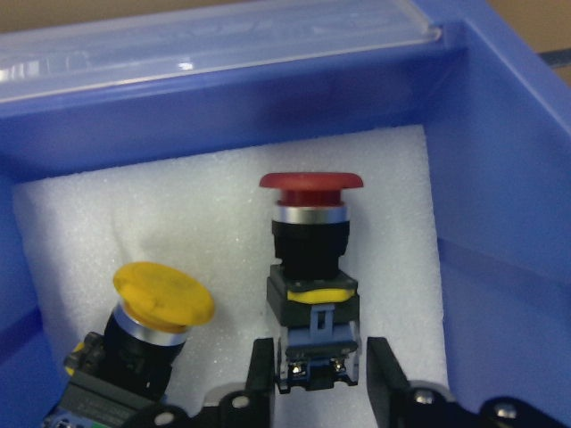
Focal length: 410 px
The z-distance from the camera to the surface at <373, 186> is 183 millimetres.
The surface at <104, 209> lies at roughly 174 millimetres from the camera.
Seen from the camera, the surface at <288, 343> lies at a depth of 141 millimetres.
